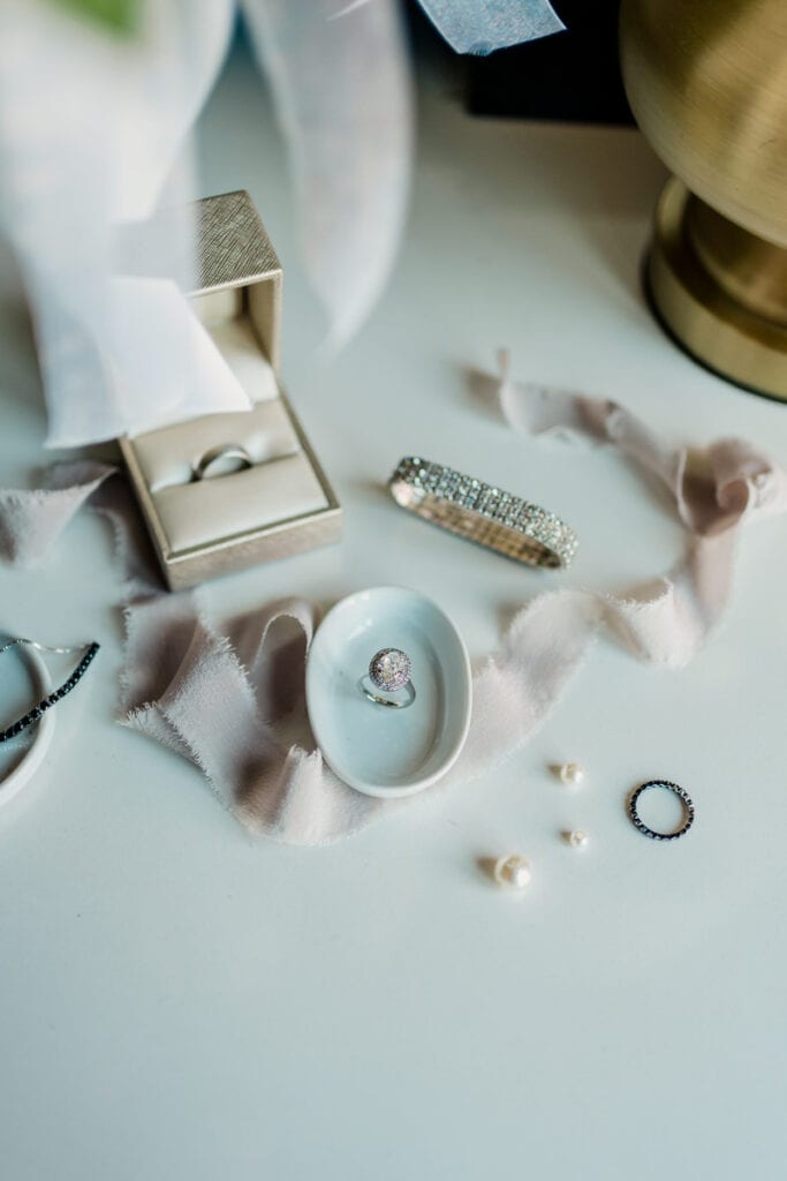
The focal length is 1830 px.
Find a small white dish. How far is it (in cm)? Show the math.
Pixel: (381, 729)
Edge pixels: (381, 587), (395, 795)
Span in the image = √((395 - 381)² + (795 - 587)²) = 208 px
Physical span ≈ 6.1 cm
Depth = focal length · physical span / span in the image = 1830 · 6.1 / 208 = 53.7 cm
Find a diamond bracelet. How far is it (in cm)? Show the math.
Pixel: (483, 512)
Edge pixels: (393, 475), (573, 553)
Span in the image = √((573 - 393)² + (553 - 475)²) = 196 px
Physical span ≈ 6.1 cm
Depth = focal length · physical span / span in the image = 1830 · 6.1 / 196 = 57.0 cm
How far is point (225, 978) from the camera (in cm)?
50.6
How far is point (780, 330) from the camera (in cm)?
59.8
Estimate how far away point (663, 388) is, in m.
0.618
